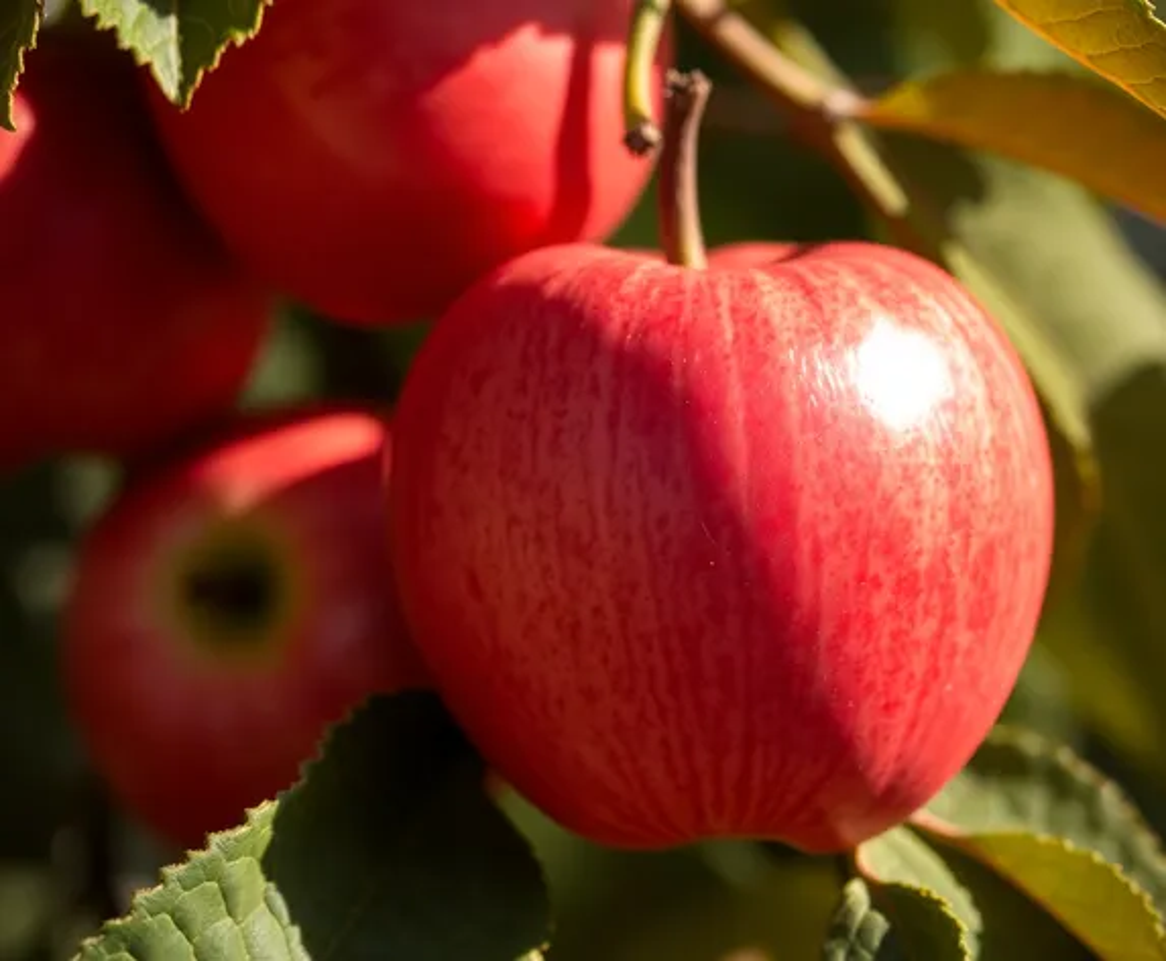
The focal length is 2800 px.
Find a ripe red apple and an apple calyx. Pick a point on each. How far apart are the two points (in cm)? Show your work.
Ripe red apple: at (721, 536), depth ≈ 29.9 cm
Apple calyx: at (232, 593), depth ≈ 37.2 cm
Gap in the image plane ≈ 6.2 cm
Depth gap = 37.2 − 29.9 = 7.3 cm
Straight-line distance = √(gap in the image plane² + depth gap²) = √(6.2² + 7.3²) = 9.6 cm
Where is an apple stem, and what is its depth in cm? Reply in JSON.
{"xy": [682, 170], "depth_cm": 33.3}
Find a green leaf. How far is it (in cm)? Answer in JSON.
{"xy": [918, 874], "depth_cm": 34.3}
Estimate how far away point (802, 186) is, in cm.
45.0
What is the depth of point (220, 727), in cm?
36.0
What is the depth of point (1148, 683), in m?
0.42
